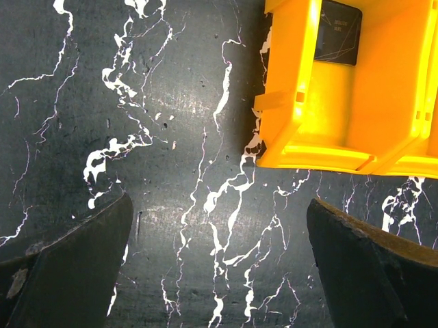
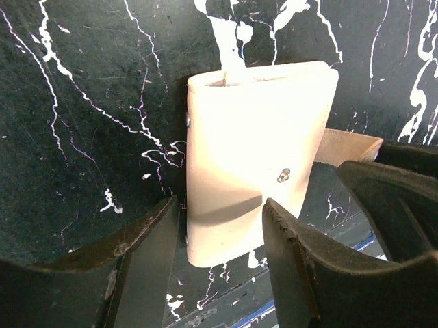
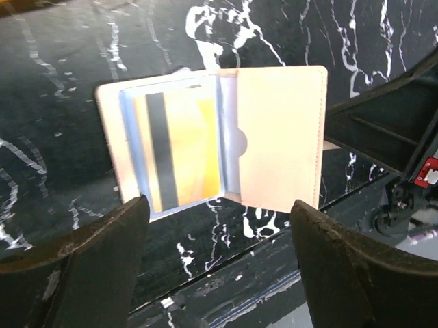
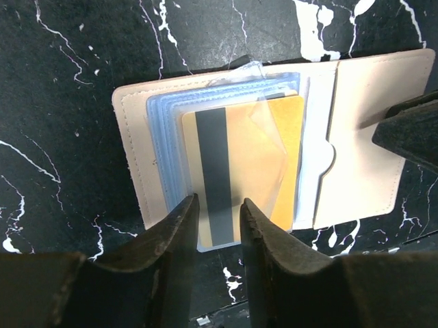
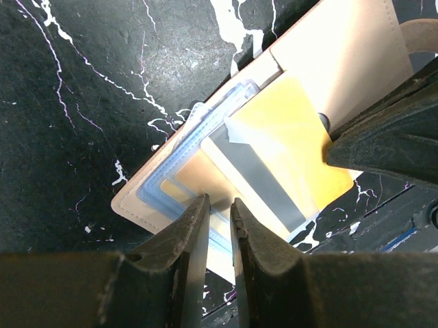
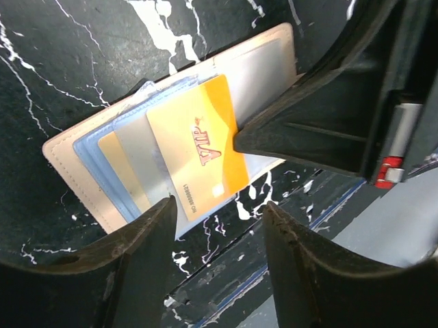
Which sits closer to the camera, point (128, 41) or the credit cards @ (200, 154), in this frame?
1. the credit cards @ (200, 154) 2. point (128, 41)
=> 2
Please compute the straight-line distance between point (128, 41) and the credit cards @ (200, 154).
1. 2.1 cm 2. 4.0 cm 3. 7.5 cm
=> 3
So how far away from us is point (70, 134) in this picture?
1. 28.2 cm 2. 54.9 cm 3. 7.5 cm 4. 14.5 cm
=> 4
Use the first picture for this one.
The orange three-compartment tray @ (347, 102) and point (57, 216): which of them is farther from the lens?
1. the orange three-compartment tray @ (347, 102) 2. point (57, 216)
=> 1
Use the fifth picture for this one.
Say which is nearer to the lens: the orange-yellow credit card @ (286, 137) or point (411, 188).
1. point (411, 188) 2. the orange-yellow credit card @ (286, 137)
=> 2
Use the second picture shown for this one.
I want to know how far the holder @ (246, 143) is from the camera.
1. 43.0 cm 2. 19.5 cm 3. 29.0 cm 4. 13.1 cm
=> 4
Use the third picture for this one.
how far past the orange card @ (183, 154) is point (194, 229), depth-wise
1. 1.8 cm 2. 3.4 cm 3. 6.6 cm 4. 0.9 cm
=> 2
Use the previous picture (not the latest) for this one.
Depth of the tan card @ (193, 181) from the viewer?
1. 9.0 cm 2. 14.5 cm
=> 2
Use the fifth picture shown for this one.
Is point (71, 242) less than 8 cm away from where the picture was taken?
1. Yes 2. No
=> 2
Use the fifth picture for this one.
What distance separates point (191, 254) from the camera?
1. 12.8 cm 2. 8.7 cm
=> 2
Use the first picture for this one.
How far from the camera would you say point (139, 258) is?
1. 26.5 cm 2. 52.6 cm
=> 1
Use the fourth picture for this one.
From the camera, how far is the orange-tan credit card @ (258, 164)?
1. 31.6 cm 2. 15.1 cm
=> 2
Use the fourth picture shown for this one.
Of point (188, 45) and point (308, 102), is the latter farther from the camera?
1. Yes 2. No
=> 1
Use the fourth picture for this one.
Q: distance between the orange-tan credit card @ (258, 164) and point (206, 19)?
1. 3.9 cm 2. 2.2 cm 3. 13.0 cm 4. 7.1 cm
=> 4
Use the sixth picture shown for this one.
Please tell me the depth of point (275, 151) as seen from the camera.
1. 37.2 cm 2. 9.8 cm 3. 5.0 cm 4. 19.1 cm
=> 4
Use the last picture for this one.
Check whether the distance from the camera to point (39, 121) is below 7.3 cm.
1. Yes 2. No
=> 2
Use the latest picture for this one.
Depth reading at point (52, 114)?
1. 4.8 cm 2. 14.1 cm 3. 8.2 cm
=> 2
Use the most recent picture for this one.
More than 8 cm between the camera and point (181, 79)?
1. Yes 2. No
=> 1
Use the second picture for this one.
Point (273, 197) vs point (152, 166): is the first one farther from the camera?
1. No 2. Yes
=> 2
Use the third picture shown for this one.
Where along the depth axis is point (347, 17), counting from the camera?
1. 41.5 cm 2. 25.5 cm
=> 2
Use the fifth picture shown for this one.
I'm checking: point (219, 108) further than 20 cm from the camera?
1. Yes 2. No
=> 2
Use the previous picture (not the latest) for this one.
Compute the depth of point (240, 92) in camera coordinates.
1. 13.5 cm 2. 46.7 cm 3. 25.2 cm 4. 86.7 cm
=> 1
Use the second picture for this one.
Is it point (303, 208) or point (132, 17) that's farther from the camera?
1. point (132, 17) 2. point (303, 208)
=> 2
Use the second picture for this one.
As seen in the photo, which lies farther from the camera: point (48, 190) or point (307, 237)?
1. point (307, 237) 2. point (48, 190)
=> 2
